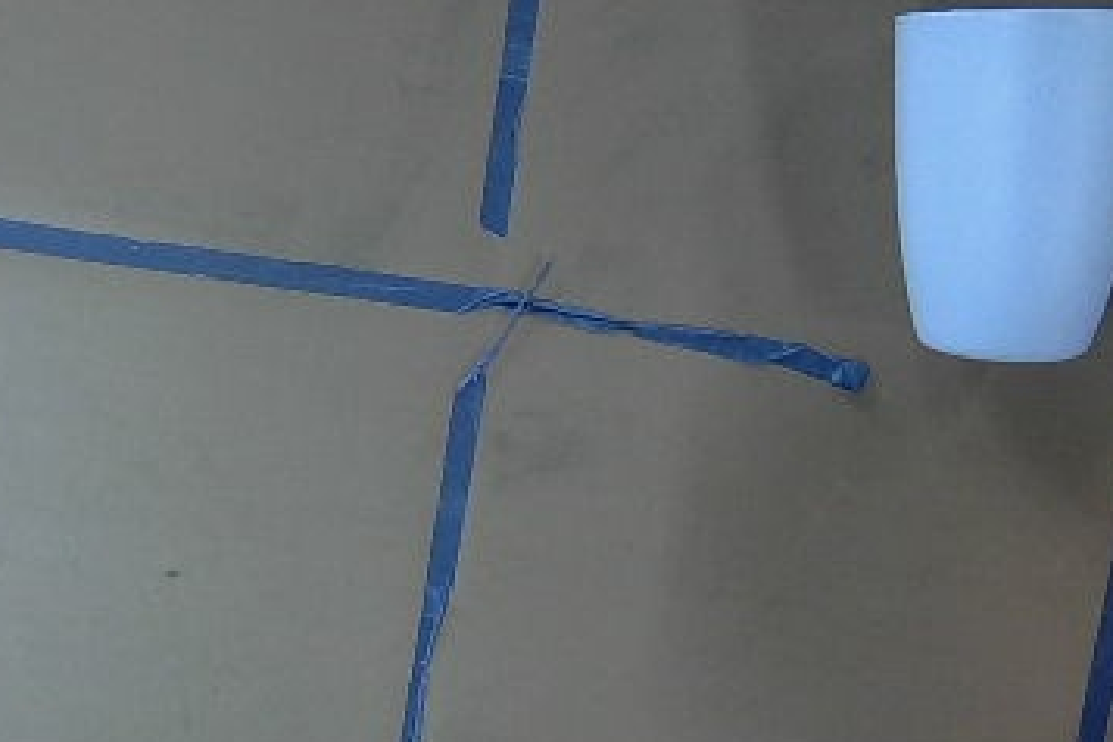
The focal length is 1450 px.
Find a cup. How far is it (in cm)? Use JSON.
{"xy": [1024, 104], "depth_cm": 42.9}
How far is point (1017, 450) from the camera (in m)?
0.51
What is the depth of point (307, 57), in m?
0.49
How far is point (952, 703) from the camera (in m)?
0.51
